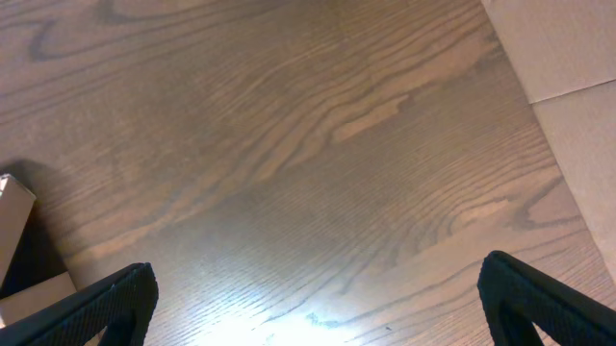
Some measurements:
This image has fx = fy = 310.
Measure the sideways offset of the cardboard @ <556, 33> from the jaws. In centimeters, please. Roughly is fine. Around 30cm right.
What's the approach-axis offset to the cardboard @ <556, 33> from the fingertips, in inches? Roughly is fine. 13in in the pointing direction.
